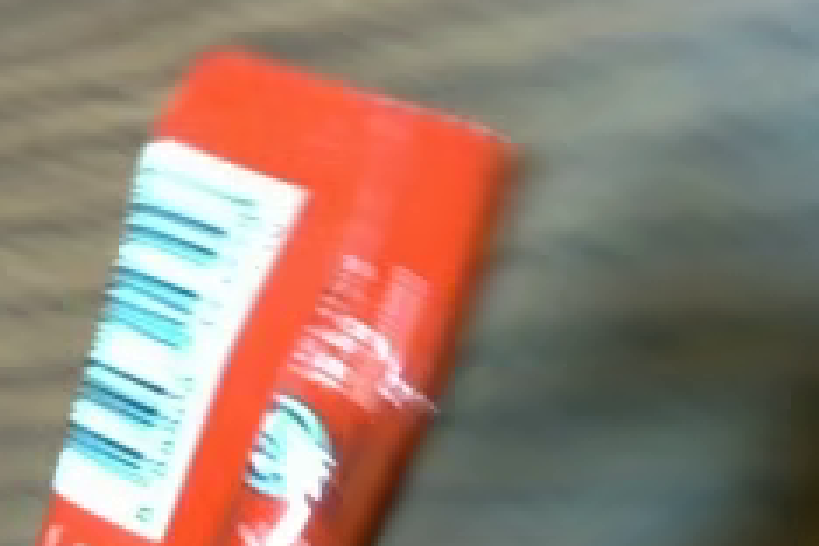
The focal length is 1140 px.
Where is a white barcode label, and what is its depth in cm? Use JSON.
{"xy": [215, 211], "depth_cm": 10.2}
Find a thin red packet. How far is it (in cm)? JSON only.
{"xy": [316, 190], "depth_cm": 9.9}
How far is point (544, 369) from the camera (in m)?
0.10
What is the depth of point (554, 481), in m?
0.10
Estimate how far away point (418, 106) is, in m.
0.10
